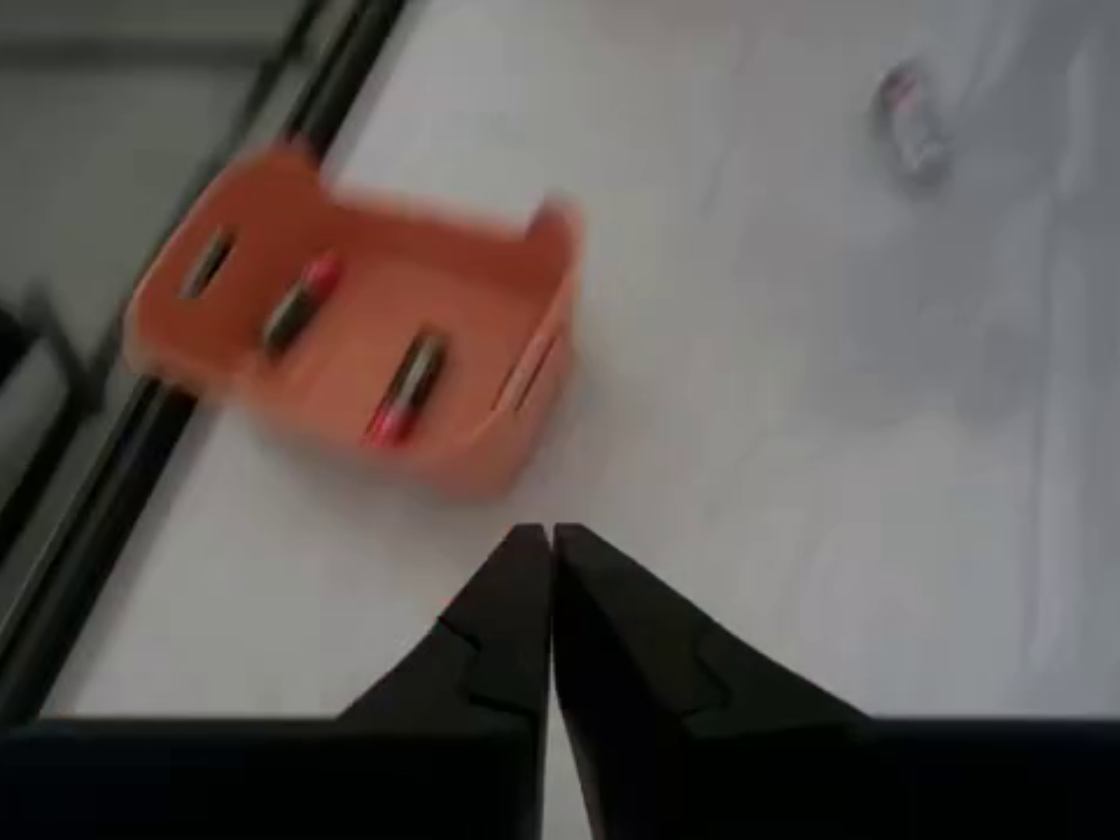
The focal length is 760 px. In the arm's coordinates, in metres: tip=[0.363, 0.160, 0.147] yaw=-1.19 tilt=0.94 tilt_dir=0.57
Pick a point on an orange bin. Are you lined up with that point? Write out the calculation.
Orange bin: pixel (353, 327)
Spot straight below the gripper: (627, 737)
Gap right in the image ≈ -0.093 m
Gap up in the image ≈ 0.161 m
Image right, in the arm's axes = (cos(yaw), sin(yaw)) = (cos(-1.19), sin(-1.19)) = (0.372, -0.928)
Image up, in the arm's axes = (-sin(yaw), cos(yaw)) = (0.928, 0.372)
Move = gap right * image right + gap up * image up = -0.093 * (0.372, -0.928) + 0.161 * (0.928, 0.372) = (0.115, 0.146) m
New position = tip + move = (0.363, 0.160) + (0.115, 0.146) = (0.478, 0.306) m
Length of the move = sqrt(0.115^2 + 0.146^2) = 0.186 m
Lined up (within 0.02 m)? 0.186 >= 0.02, so no
